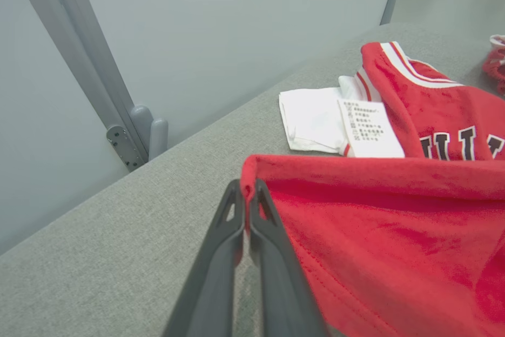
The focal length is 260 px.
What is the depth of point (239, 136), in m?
0.29
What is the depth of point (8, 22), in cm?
32.6
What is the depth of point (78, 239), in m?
0.22
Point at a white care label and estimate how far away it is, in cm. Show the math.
Location: (370, 134)
Edge pixels: (346, 133), (390, 124)
Size in pixels = √((390 − 346)² + (133 − 124)²) = 45 px
Actual size ≈ 4.3 cm
Distance from the camera = focal length × actual size ÷ size in pixels = 260 × 4.3 ÷ 45 = 24.8 cm
